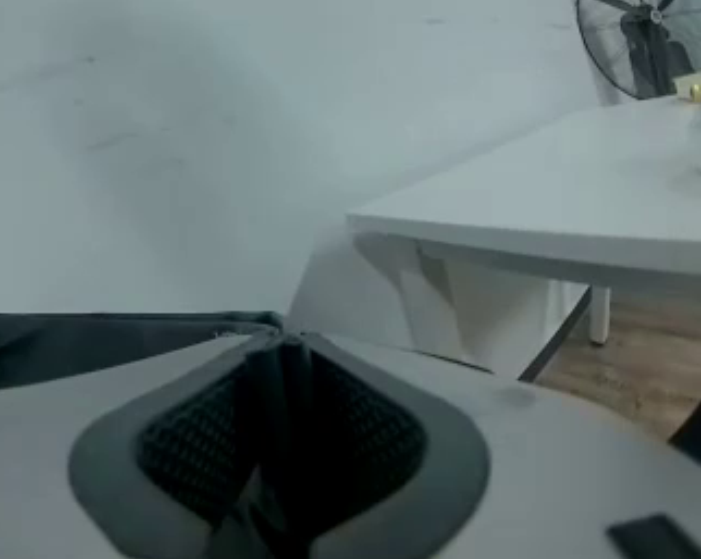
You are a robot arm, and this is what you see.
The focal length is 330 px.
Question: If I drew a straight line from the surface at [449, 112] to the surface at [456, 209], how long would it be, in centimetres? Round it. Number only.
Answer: 41

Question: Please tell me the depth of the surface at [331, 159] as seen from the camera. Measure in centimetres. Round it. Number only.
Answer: 52

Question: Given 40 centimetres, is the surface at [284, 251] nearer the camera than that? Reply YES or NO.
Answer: NO

